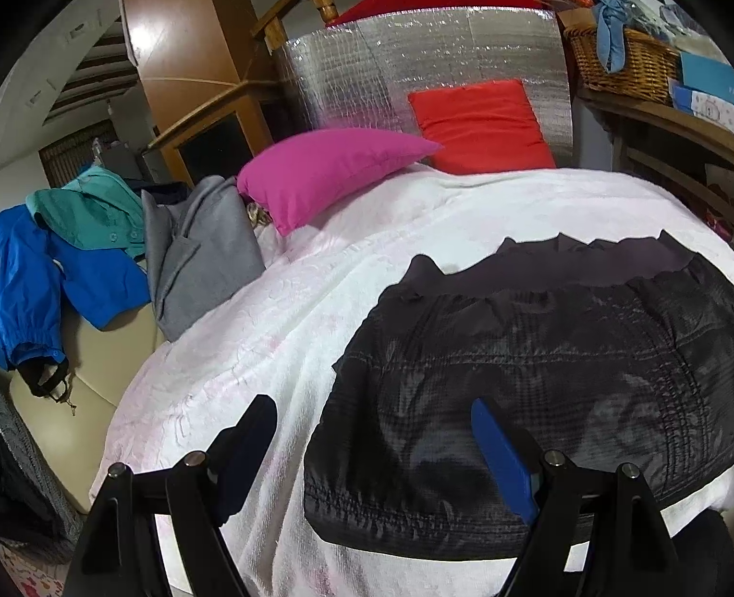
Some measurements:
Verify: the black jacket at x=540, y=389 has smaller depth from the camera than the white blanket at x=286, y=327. yes
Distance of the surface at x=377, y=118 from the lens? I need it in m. 0.924 m
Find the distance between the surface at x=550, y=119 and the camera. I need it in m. 0.781 m
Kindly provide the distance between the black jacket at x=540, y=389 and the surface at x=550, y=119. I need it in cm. 111.6 cm
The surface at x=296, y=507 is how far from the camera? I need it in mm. 206 mm
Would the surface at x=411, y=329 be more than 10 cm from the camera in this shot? yes
